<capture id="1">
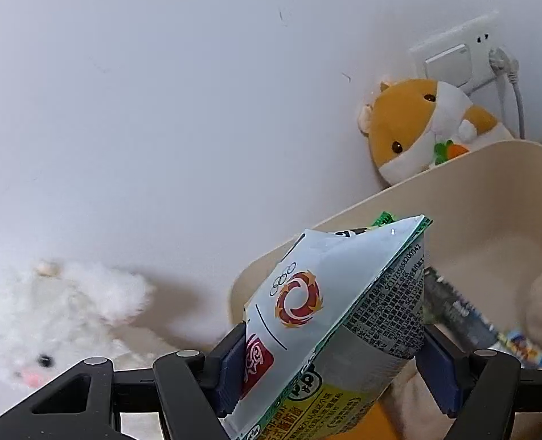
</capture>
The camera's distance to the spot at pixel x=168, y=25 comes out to 30.6cm.
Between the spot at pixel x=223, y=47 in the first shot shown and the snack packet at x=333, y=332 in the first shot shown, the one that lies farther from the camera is the spot at pixel x=223, y=47 in the first shot shown.
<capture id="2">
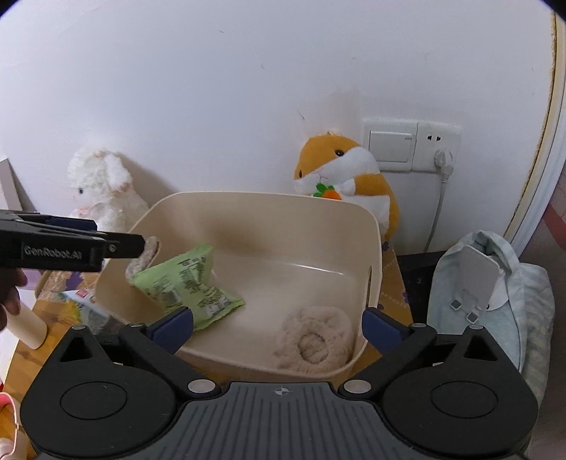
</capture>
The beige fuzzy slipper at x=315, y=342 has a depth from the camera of 25.0cm.
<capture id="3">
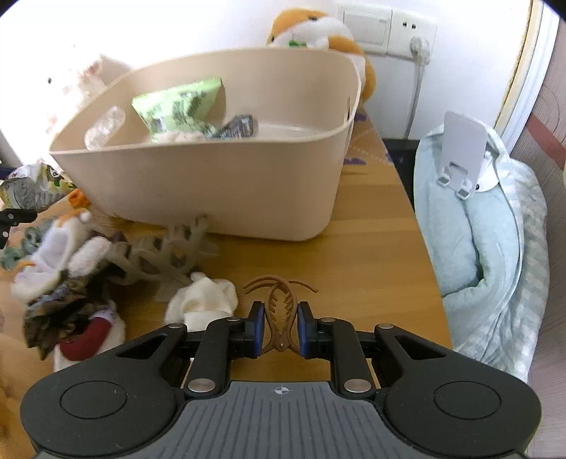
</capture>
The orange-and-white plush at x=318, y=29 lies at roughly 24.1cm from the camera.
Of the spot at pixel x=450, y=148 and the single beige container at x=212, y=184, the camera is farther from the spot at pixel x=450, y=148.
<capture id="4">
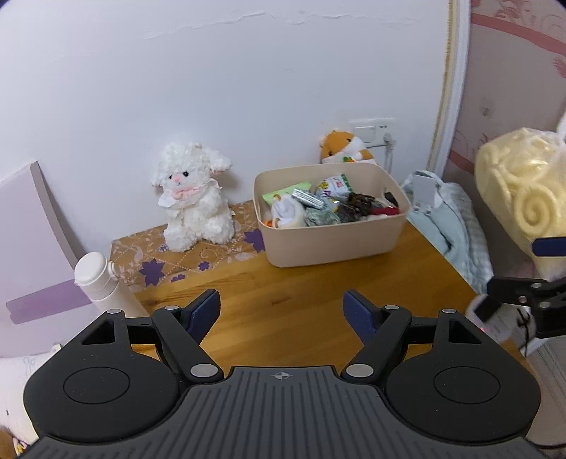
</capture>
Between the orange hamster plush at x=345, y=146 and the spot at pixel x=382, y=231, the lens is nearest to the spot at pixel x=382, y=231.
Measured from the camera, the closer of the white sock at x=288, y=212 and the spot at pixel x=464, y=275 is the white sock at x=288, y=212.
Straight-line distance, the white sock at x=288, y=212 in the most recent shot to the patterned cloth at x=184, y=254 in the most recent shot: 25.5cm.
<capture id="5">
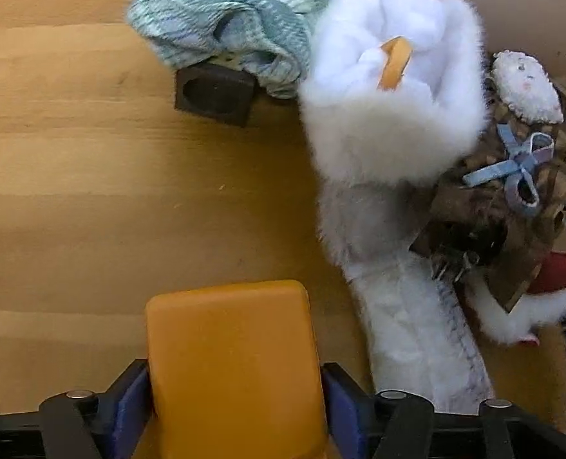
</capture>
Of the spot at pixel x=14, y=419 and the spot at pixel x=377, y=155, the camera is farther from the spot at pixel x=377, y=155.
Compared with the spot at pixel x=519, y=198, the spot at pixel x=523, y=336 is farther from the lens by 3.3cm.
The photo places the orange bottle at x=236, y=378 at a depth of 12.4cm.
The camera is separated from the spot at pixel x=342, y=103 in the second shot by 32.9cm.
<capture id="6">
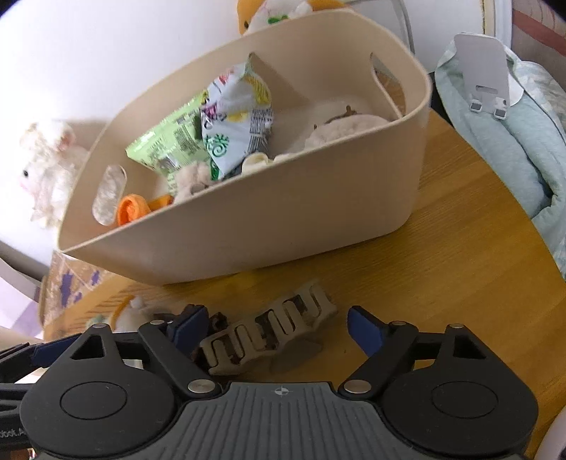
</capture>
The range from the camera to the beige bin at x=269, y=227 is 14.5cm.
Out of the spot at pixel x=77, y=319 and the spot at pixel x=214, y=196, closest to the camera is the spot at pixel x=214, y=196.
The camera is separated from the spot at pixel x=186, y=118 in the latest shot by 23.7cm.
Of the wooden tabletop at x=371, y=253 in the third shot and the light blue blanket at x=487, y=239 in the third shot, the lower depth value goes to the wooden tabletop.
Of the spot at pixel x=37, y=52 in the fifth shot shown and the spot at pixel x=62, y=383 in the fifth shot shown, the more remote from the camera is the spot at pixel x=37, y=52 in the fifth shot shown.
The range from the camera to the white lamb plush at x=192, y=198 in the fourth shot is 49.8cm.
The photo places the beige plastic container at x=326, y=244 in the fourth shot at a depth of 46.7cm.
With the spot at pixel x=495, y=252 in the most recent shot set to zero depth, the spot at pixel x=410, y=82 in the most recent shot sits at -3.9cm.
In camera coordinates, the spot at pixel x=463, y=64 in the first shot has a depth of 45.3cm.
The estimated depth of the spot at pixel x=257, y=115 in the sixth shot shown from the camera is 19.9cm.
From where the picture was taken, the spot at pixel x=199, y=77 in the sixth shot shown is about 23.3cm away.
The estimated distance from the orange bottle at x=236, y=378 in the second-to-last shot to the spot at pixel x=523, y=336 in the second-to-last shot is 11.4cm.
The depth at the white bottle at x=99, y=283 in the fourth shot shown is 30.2cm.
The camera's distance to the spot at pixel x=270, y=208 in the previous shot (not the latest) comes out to 19.8cm.
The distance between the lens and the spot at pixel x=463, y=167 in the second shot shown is 37.7cm.
